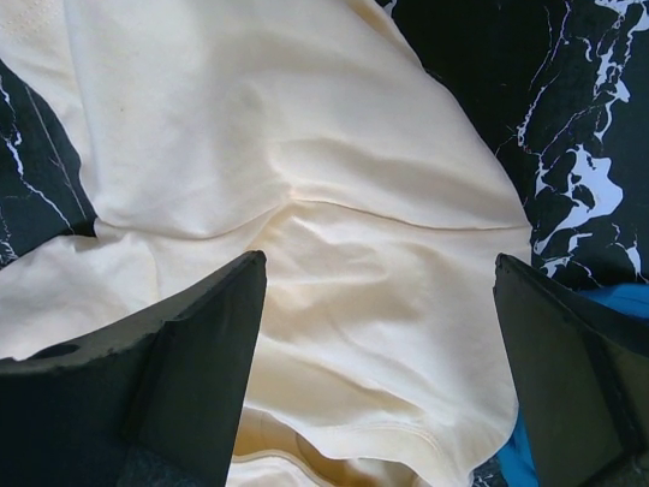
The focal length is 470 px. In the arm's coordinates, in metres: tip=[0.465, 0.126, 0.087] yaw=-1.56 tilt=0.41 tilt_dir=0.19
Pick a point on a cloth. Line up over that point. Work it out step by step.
Cloth: pixel (293, 90)
Spot straight below the gripper: (388, 188)
Gap right in the picture ~ -0.037 m
Gap up in the picture ~ 0.041 m
Picture right, in the arm's axes = (cos(yaw), sin(yaw)) = (cos(-1.56), sin(-1.56)) = (0.011, -1.000)
Picture up, in the arm's axes = (-sin(yaw), cos(yaw)) = (1.000, 0.011)
Move = gap right * picture right + gap up * picture up = -0.037 * (0.011, -1.000) + 0.041 * (1.000, 0.011) = (0.041, 0.037) m
Goal = tip + move = (0.465, 0.126) + (0.041, 0.037) = (0.506, 0.163) m
Length of the move = sqrt(0.041**2 + 0.037**2) = 0.055 m
Lined up before moving (within 0.02 m)? 0.055 >= 0.02, so no
